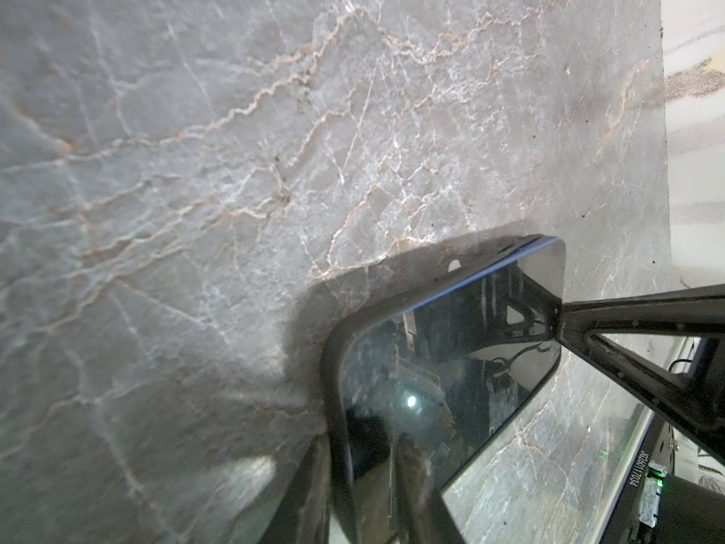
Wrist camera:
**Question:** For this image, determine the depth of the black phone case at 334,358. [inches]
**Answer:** Roughly 3.5 inches.

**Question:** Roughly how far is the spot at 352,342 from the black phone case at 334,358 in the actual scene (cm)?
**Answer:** The distance is about 0.7 centimeters.

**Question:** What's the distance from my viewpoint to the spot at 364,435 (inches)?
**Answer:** About 3.7 inches from the camera.

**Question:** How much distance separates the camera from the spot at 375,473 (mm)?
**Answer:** Approximately 97 millimeters.

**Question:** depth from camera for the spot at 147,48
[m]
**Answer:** The camera is 0.069 meters from the spot at 147,48.

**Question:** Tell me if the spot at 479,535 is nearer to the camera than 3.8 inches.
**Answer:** No.

